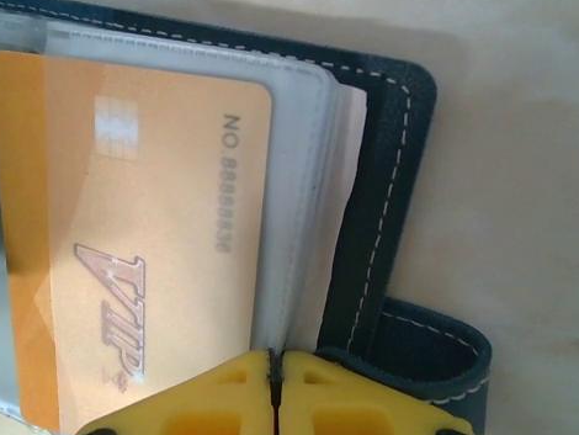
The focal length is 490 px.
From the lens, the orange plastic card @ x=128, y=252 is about 90mm away.
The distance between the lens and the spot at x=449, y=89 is 76mm.
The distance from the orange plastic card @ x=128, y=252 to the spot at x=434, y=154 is 57mm.
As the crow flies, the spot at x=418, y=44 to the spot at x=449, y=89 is 9mm.
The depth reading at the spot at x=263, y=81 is 74mm.
